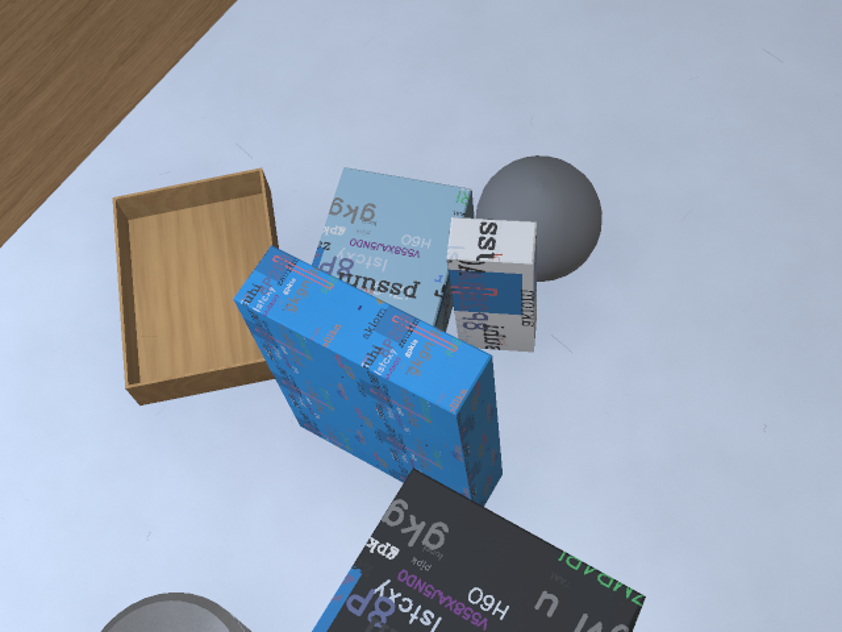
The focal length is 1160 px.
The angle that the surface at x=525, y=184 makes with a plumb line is 79°.
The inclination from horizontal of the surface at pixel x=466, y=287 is 90°.
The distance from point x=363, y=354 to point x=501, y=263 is 9.8 centimetres.
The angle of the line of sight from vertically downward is 26°.
